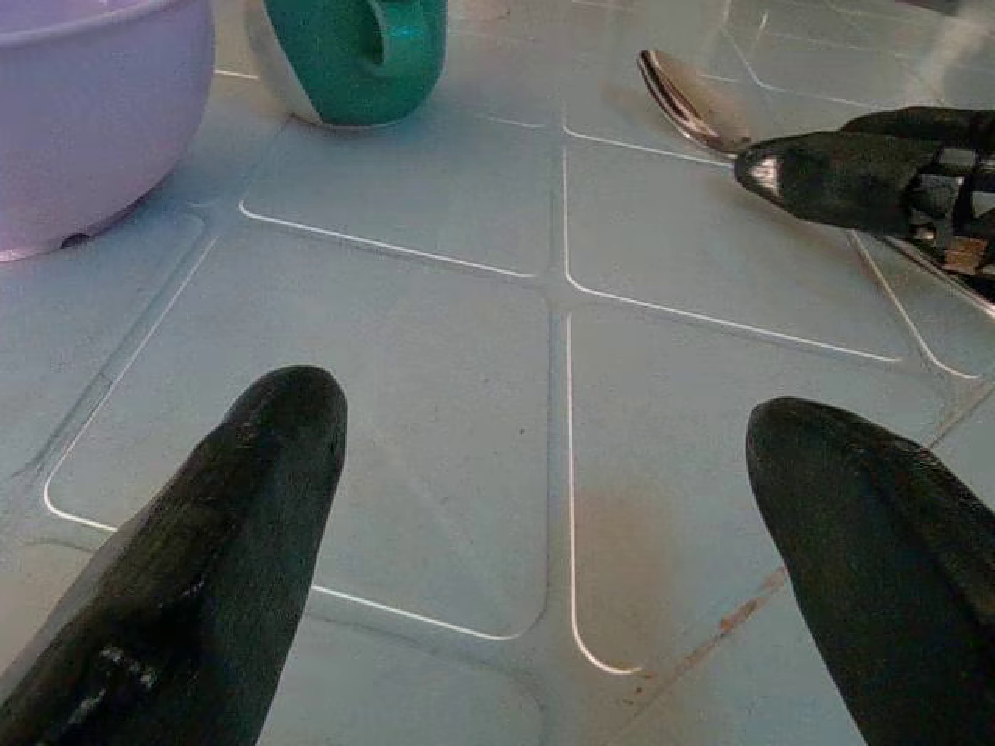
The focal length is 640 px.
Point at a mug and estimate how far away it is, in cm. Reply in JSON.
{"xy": [347, 62], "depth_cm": 21.3}
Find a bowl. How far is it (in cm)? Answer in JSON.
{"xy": [104, 78], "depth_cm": 13.8}
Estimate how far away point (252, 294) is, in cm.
17.4
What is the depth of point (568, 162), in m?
0.248
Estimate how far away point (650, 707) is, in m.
0.112
